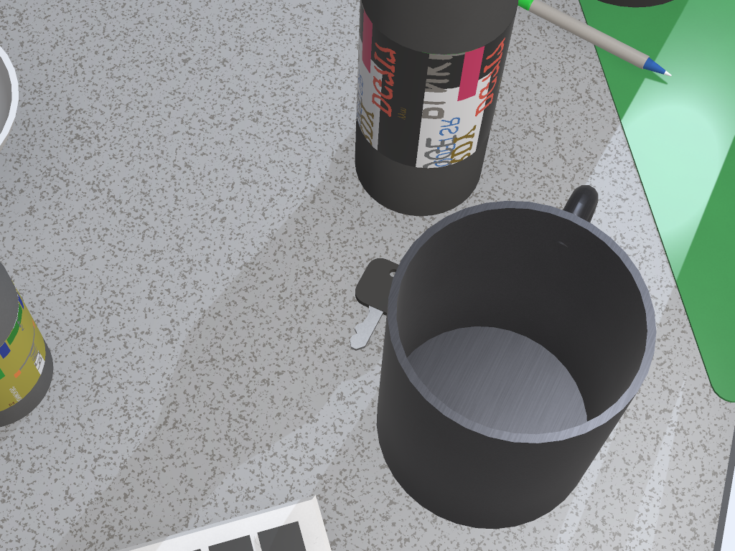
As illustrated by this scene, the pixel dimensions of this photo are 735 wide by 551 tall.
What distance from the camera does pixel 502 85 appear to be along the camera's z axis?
0.545 metres

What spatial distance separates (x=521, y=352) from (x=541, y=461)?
10.8 cm

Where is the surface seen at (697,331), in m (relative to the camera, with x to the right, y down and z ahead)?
(0.144, 0.024, 0.483)

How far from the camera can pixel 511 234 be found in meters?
0.408

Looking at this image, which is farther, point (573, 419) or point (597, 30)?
point (597, 30)

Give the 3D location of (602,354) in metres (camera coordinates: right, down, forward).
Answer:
(0.091, 0.031, 0.428)

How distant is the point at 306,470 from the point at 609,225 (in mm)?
180

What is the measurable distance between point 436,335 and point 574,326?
0.206ft

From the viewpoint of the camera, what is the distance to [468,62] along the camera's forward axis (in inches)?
16.27

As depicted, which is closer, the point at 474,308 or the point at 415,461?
the point at 415,461

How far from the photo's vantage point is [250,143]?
1.719 ft

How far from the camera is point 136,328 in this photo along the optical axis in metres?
0.477

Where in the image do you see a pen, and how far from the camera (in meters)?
(591,35), 0.551 meters

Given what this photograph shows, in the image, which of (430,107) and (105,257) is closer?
(430,107)

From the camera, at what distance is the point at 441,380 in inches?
18.32

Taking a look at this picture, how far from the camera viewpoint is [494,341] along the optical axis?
47.5 centimetres

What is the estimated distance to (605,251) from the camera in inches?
15.32

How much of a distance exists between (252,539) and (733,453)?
0.648ft
